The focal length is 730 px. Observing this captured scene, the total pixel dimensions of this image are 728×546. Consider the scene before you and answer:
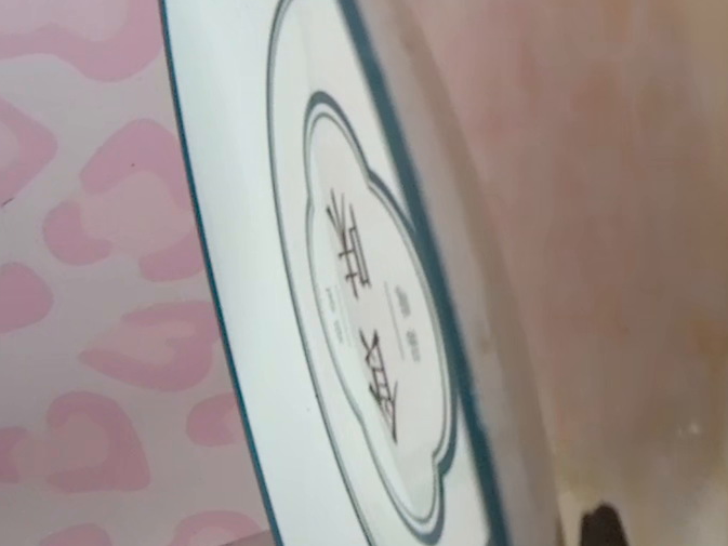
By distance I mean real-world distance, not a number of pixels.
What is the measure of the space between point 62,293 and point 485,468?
0.350 metres

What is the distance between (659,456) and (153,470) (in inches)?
14.11

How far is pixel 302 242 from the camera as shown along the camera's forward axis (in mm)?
185

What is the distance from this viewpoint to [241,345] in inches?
9.42

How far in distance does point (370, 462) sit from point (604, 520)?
3.96 inches

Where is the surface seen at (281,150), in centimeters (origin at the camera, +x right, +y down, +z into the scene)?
(-1.8, -2.7, 17.8)

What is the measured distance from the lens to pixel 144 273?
0.383m

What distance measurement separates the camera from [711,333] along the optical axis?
10.7 cm

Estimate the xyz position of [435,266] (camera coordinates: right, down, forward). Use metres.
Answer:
(0.006, -0.001, 0.061)

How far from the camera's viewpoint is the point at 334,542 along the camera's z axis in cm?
20.6

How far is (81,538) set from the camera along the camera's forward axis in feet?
1.534

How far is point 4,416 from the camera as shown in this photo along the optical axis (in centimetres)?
41.5

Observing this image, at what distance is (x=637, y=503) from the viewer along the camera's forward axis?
0.496ft

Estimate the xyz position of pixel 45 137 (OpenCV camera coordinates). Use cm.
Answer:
(-12.7, -5.6, 34.0)

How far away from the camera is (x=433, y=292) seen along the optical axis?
2.41 inches
